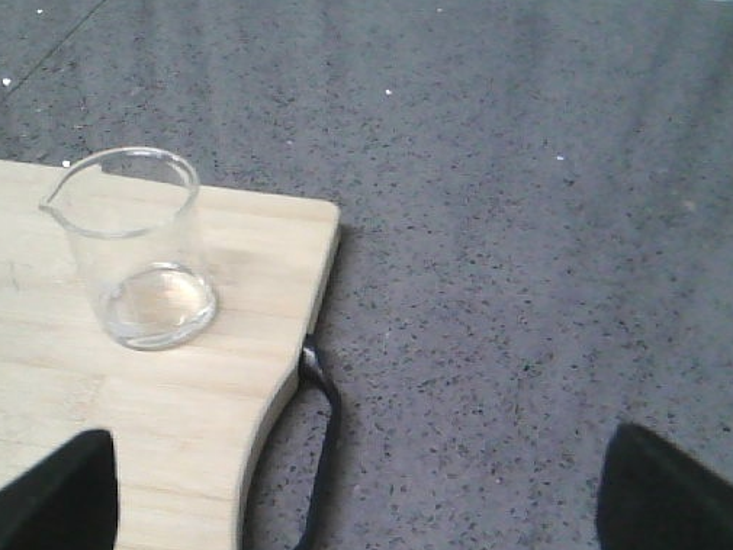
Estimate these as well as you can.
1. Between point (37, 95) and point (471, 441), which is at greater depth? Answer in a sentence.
Point (37, 95) is farther.
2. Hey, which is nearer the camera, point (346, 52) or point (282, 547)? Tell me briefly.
Point (282, 547), it seems.
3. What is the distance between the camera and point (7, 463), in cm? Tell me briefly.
Looks like 23.2 cm.
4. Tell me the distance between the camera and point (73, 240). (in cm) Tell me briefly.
Somewhere near 23.8 cm.
